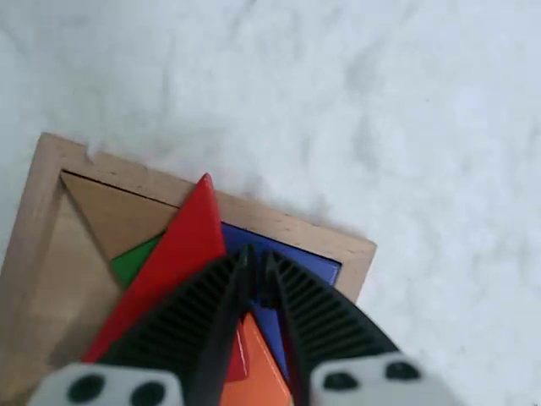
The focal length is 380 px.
Depth to the surface at <524, 364>, please. Use mm.
140 mm
Distance from the surface at <524, 364> to the surface at <505, 224>, in mm?
53 mm
Tell me how far it is between the surface at <289, 142> and the surface at <522, 209>. Use mm.
84 mm
I'd like to know the distance between the surface at <431, 225> and the surface at <237, 23>. Use mm.
96 mm
